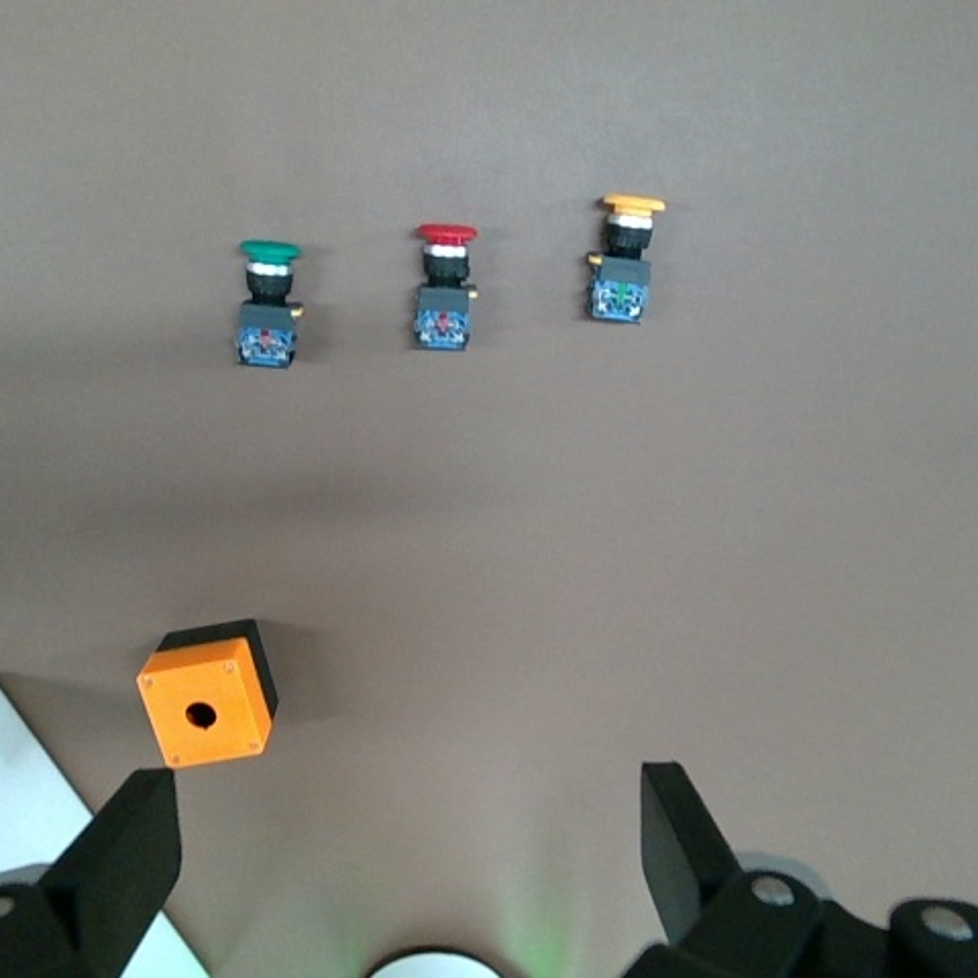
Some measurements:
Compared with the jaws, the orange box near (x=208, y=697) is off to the left.
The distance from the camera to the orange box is 54.9 centimetres.
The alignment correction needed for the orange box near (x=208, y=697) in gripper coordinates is 16.2 centimetres left and 12.8 centimetres down.
